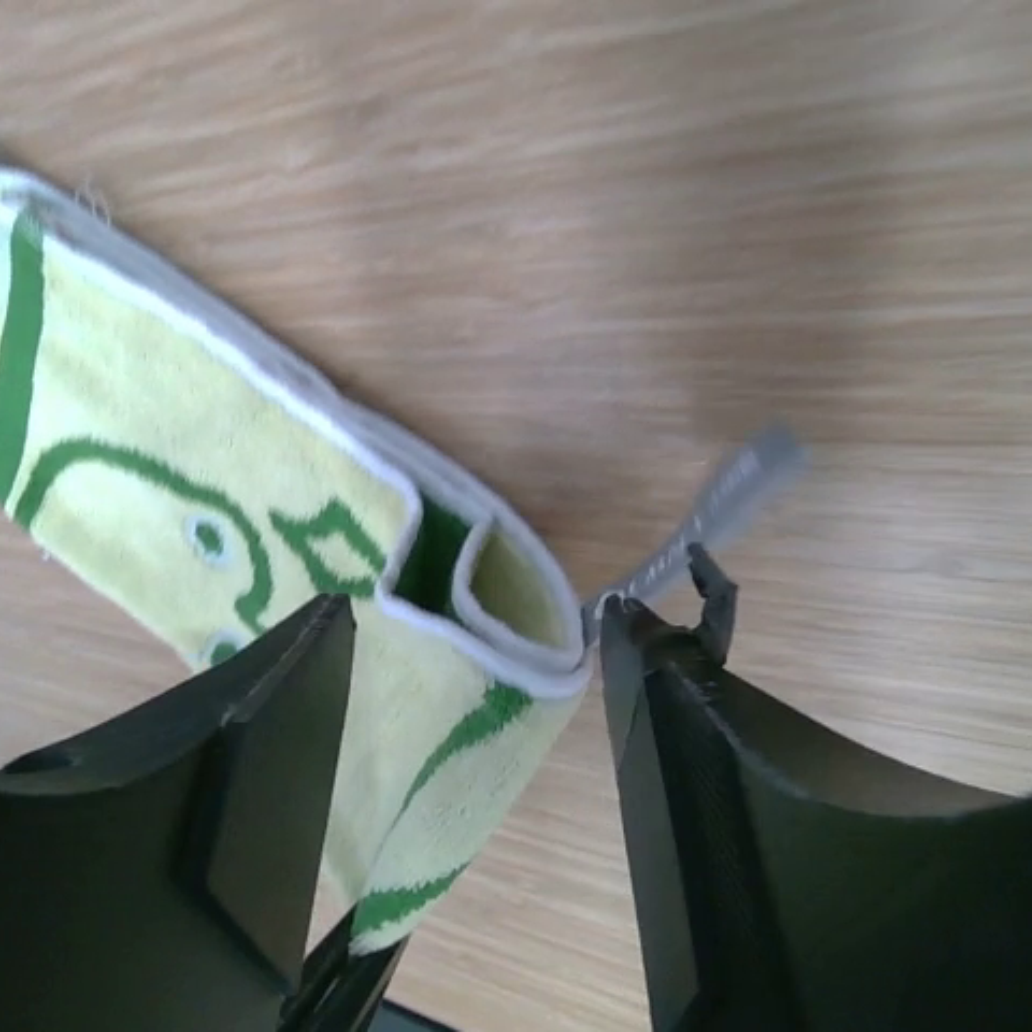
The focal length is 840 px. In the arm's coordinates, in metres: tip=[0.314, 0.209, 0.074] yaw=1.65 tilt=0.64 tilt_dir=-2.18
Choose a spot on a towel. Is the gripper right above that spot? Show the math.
Towel: at (181, 461)
Going straight down, the gripper lands at: (607, 488)
Offset right in the picture ≈ -0.124 m
Offset up in the picture ≈ -0.014 m, ignoring height (the point only appears above the landing spot because of the viewpoint)
Picture right, in the arm's axes = (cos(yaw), sin(yaw)) = (cos(1.65), sin(1.65)) = (-0.079, 0.997)
Picture up, in the arm's axes = (-sin(yaw), cos(yaw)) = (-0.997, -0.079)
Move = offset right × picture right + offset up × picture up = -0.124 × (-0.079, 0.997) + (-0.014) × (-0.997, -0.079) = (0.024, -0.123) m
New position = tip + move = (0.314, 0.209) + (0.024, -0.123) = (0.338, 0.086) m
Length of the move = √(0.024² + (-0.123)²) = 0.125 m
Lined up (within 0.02 m)? 0.125 ≥ 0.02, so no
